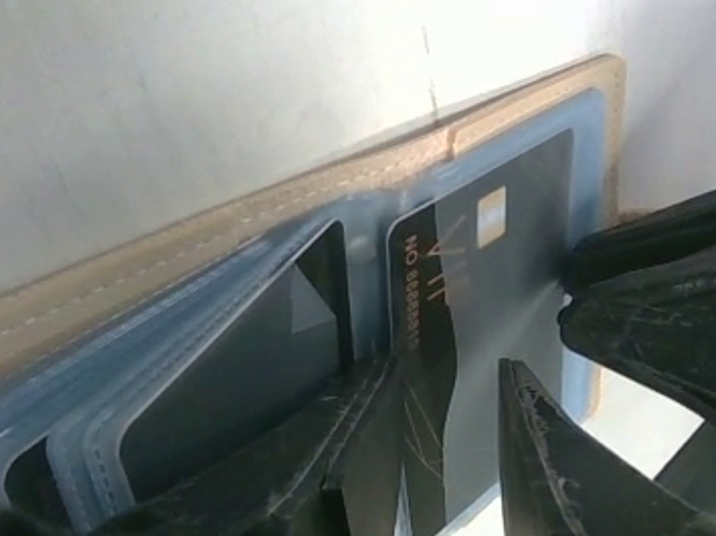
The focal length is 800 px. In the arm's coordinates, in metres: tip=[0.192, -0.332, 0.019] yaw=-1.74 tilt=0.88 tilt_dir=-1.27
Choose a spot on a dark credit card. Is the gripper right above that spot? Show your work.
Dark credit card: at (474, 261)
Spot straight below the gripper: (421, 353)
Gap right in the picture ≈ 0.017 m
Gap up in the picture ≈ 0.013 m
Picture right, in the arm's axes = (cos(yaw), sin(yaw)) = (cos(-1.74), sin(-1.74)) = (-0.168, -0.986)
Picture up, in the arm's axes = (-sin(yaw), cos(yaw)) = (0.986, -0.168)
Move = gap right × picture right + gap up × picture up = 0.017 × (-0.168, -0.986) + 0.013 × (0.986, -0.168) = (0.010, -0.019) m
Goal = tip + move = (0.192, -0.332) + (0.010, -0.019) = (0.202, -0.351) m
Distance to move = √(0.010² + (-0.019)²) = 0.021 m
Lined up (within 0.02 m)? 0.021 ≥ 0.02, so no
